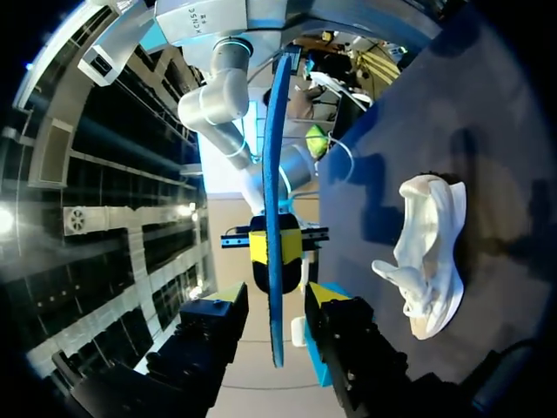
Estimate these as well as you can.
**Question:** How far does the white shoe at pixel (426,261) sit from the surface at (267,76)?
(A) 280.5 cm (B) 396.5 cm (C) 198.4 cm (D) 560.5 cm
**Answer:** A

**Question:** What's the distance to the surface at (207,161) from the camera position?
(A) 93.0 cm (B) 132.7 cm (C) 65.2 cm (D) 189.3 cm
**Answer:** D

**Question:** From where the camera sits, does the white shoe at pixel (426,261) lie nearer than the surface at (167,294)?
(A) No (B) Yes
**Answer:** B

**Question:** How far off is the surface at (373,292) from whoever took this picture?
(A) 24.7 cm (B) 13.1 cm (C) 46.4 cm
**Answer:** C

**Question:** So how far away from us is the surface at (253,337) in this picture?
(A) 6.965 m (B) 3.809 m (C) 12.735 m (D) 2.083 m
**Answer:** D

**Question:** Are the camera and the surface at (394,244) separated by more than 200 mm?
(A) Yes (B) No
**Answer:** A

